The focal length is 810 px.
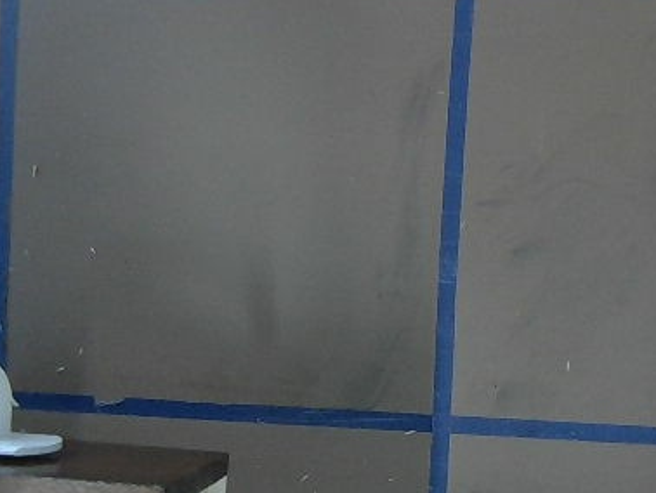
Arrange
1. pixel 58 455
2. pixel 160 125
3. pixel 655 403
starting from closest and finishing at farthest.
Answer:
pixel 58 455
pixel 655 403
pixel 160 125

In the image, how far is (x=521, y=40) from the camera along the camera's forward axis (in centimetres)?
42.0

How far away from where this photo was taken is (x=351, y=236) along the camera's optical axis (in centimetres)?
43.3

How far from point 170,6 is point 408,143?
0.477 ft

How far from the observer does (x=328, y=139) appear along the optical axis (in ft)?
1.426

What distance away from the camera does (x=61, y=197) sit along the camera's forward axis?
456 mm

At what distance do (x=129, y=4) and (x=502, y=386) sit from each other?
0.284m

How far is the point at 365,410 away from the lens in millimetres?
433

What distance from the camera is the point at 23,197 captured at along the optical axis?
0.459 metres

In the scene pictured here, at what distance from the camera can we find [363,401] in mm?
433

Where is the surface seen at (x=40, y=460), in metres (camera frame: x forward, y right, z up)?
(0.292, -0.100, -0.076)

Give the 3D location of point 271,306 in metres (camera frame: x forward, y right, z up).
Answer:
(0.440, -0.030, -0.032)

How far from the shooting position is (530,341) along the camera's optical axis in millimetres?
420

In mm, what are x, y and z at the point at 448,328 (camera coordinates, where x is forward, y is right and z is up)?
(426, 64, -44)

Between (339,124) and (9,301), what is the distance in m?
0.205

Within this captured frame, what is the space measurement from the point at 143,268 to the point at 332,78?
144 mm

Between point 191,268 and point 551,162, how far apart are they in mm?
200

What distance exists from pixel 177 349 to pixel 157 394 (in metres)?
0.028

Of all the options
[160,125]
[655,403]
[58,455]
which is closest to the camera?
[58,455]

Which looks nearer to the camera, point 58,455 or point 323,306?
point 58,455

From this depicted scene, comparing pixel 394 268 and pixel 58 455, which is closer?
pixel 58 455

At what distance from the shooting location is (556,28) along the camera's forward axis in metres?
0.417
